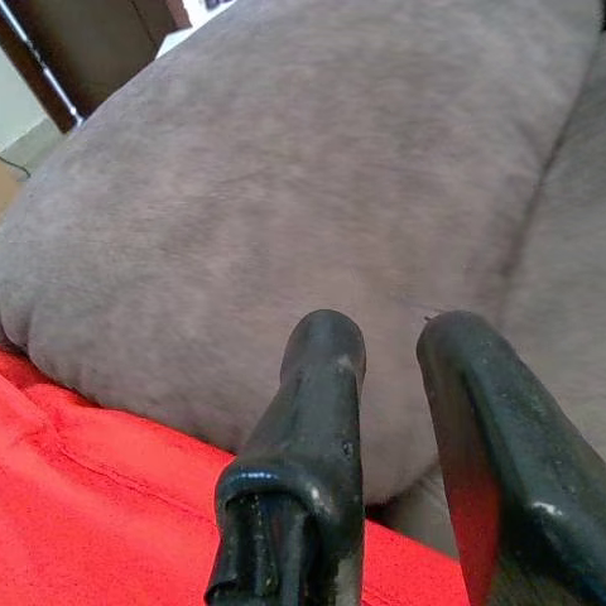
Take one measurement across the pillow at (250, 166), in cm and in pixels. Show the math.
True size: about 24.2 cm
Edges: (97, 110), (507, 261)
Size in pixels = sqrt((507 - 97)^2 + (261 - 110)^2) = 437 px
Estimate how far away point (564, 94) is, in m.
0.36
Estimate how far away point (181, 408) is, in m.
0.20
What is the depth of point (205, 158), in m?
0.23
